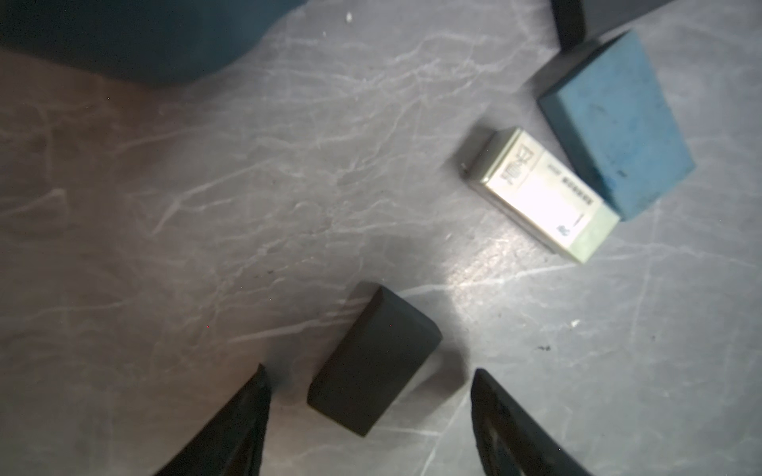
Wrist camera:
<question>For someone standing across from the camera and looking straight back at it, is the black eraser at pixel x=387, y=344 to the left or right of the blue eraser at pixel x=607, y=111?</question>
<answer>right</answer>
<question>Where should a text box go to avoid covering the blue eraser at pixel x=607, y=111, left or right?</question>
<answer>left</answer>
